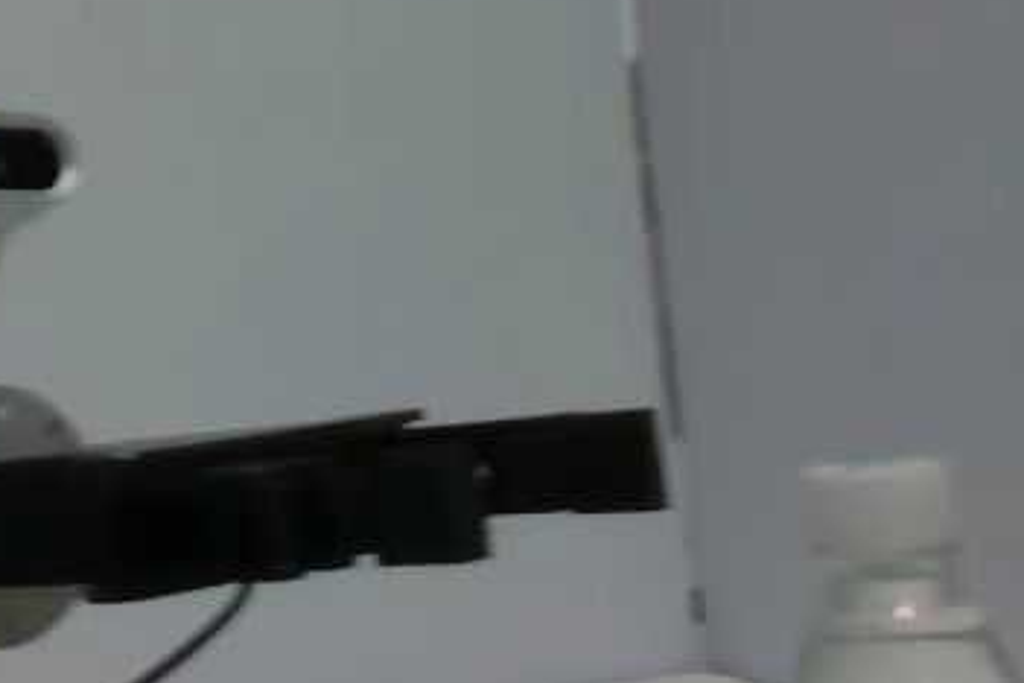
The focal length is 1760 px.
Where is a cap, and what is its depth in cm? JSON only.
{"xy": [873, 506], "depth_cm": 38.7}
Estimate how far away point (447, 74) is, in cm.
90.4
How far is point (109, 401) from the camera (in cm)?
83.5
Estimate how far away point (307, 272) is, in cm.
87.1
